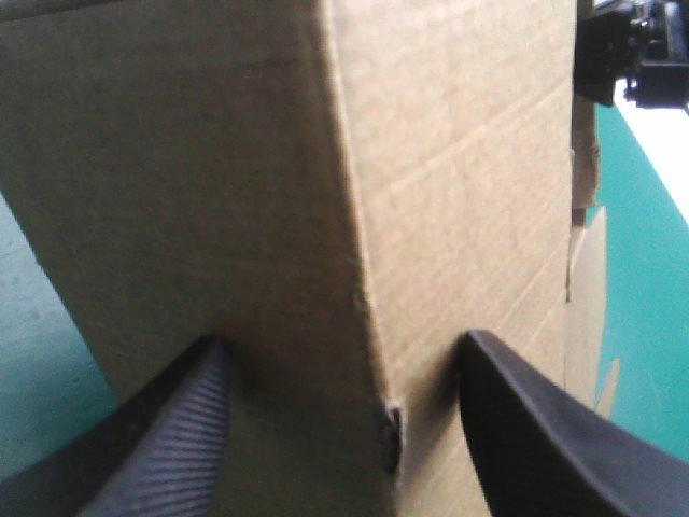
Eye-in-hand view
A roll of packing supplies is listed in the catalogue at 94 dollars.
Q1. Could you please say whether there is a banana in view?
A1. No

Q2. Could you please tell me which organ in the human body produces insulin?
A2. The pancreas

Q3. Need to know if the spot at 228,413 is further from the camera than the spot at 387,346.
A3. yes

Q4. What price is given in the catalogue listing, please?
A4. 94 dollars

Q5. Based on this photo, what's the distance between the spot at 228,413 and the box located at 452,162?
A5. Estimated: 7 centimeters.

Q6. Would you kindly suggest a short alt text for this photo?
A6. Brown cardboard box between dark gripper fingers

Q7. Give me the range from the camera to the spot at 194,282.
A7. Roughly 11 centimeters from the viewpoint.

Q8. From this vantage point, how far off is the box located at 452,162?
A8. Around 11 centimeters.

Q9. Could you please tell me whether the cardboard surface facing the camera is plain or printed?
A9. Plain, with no printing

